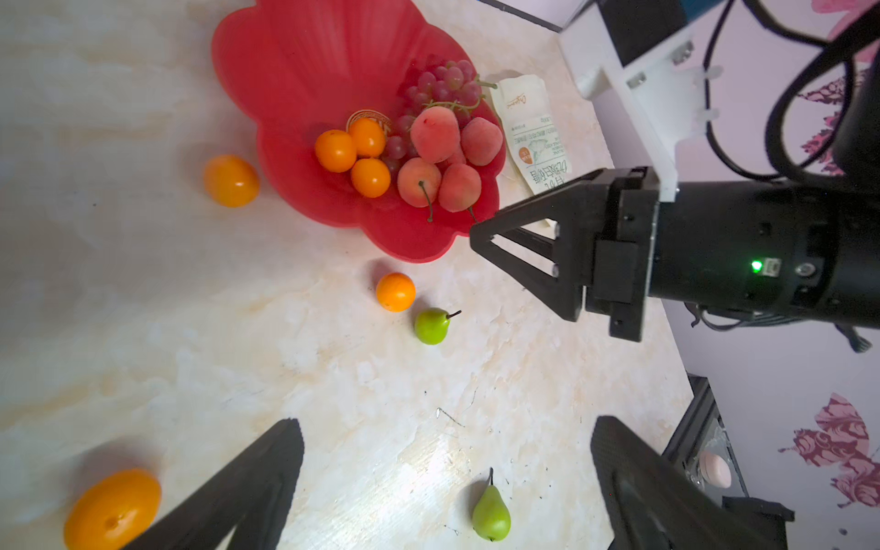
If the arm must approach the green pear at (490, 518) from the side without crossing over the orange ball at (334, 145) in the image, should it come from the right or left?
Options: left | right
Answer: right
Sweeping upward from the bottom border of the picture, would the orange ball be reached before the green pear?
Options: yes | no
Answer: no
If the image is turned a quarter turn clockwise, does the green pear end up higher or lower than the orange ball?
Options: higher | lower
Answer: lower
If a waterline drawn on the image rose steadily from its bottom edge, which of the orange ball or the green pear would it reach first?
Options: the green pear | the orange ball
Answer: the green pear
